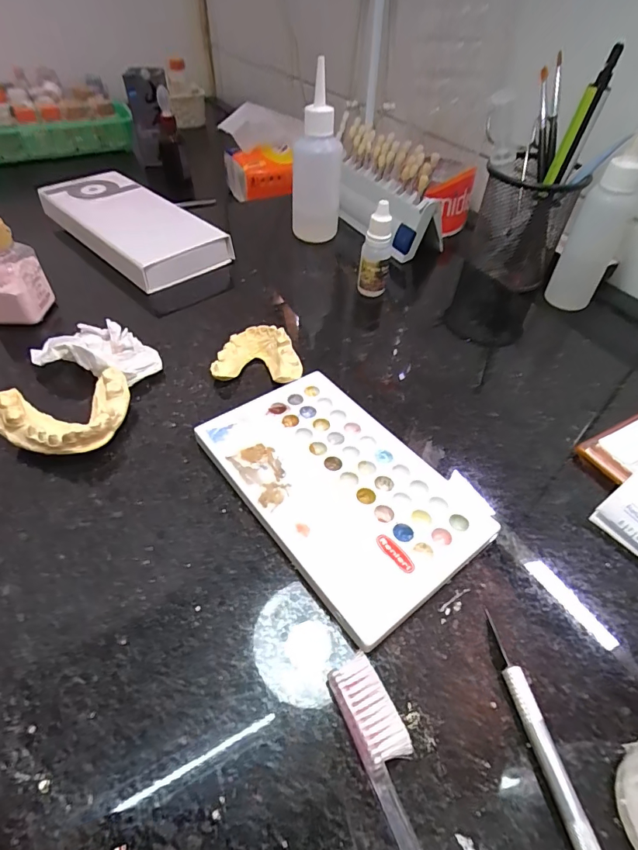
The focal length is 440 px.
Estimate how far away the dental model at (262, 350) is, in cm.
31.2
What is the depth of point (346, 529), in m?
0.240
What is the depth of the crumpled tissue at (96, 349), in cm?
31.0
